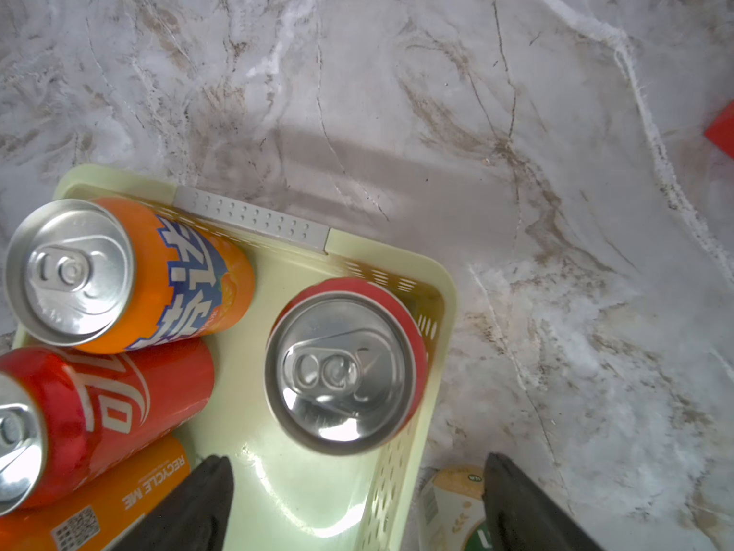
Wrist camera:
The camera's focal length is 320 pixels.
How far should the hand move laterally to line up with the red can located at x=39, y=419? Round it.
left 0.12m
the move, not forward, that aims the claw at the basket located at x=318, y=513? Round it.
left 0.03m, then down 0.15m
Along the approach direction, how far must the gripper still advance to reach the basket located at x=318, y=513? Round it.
0.08m
